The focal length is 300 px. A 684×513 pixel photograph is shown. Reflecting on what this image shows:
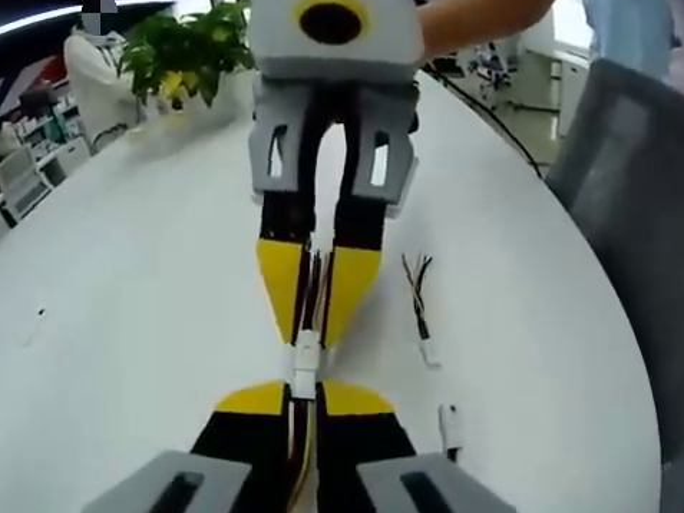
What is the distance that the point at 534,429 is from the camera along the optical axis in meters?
0.12

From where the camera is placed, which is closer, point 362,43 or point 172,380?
point 362,43

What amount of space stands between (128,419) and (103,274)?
0.641ft

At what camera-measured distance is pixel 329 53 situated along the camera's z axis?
4.08 inches

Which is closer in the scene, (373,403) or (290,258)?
(373,403)

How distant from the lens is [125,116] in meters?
1.07

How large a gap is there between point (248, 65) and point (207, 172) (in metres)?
0.35

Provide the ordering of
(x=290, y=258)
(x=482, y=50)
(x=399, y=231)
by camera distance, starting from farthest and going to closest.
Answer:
(x=482, y=50), (x=399, y=231), (x=290, y=258)

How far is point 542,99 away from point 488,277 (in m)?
3.65

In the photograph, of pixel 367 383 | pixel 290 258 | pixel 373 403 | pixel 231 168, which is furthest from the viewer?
pixel 231 168

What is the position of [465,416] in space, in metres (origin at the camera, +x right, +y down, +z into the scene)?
(0.070, 0.087, 0.140)

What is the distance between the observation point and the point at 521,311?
0.595 ft

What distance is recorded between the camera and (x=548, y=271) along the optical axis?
20.1 centimetres

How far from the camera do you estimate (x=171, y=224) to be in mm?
320

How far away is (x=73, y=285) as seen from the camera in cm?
25.6

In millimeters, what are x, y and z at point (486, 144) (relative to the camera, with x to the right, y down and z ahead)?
(209, -154, 373)

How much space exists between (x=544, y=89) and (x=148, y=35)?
3670 mm

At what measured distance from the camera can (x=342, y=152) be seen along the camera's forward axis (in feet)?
1.29

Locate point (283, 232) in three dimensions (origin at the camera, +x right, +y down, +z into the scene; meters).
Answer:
(-0.026, -0.010, 0.131)

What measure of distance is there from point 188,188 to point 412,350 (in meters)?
0.37

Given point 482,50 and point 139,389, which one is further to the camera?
point 482,50

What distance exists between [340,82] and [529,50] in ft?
12.64

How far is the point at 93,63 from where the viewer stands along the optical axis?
84.3 cm
